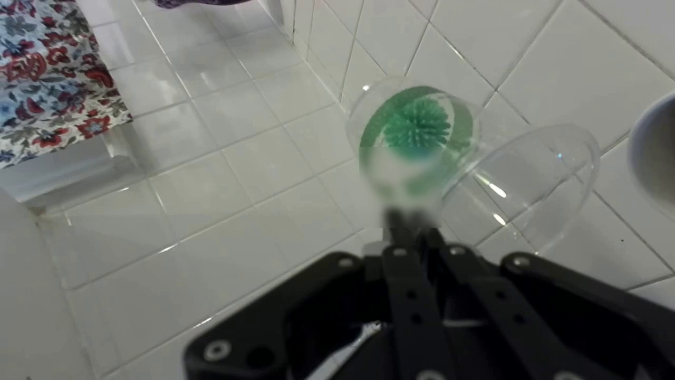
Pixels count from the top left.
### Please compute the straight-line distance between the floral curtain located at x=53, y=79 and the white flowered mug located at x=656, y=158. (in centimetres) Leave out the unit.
70.9

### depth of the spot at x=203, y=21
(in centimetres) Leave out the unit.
76.3

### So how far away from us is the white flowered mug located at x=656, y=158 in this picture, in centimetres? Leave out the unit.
23.0

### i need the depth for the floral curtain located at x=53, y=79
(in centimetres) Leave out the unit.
56.7

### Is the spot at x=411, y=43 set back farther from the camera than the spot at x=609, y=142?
Yep.

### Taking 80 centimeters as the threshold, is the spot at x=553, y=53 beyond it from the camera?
Nope.

